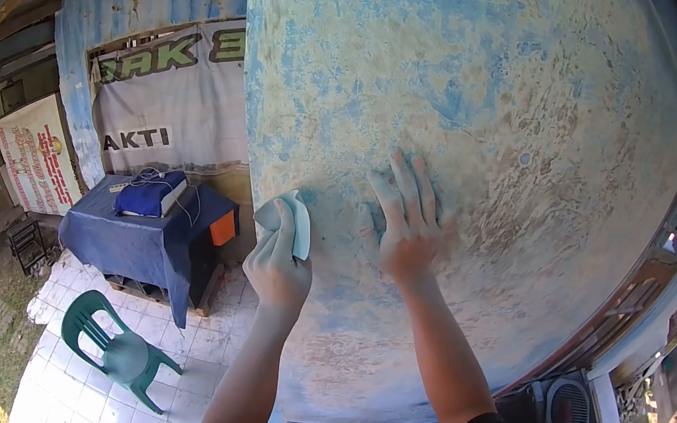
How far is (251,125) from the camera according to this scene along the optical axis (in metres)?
0.288

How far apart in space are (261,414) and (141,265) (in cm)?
208.3

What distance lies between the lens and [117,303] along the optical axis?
2103 mm

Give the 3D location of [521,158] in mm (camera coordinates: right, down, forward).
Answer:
(239, -73, 305)

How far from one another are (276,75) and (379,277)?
0.333 m

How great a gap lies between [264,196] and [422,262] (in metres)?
0.218

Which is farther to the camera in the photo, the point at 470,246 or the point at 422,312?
the point at 470,246

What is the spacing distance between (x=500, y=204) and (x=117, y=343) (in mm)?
2125

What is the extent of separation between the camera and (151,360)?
1.291 metres

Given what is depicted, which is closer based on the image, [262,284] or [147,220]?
[262,284]

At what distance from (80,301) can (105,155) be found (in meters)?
1.641

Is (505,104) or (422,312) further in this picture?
(422,312)

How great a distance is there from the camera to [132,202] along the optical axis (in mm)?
1527

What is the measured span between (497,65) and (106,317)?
3165 millimetres

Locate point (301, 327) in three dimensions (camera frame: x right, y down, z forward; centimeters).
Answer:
(-7.3, 23.6, 53.8)

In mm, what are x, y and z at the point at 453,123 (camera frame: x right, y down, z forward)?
(131, -100, 288)

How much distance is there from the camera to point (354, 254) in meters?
0.408

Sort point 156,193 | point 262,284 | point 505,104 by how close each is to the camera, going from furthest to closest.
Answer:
point 156,193, point 262,284, point 505,104

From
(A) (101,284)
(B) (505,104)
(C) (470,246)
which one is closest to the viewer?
(B) (505,104)

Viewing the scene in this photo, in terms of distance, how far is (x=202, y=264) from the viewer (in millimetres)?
2154

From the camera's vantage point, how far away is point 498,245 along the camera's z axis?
396mm

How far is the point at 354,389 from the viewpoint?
0.776 m

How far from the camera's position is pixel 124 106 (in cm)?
179.8
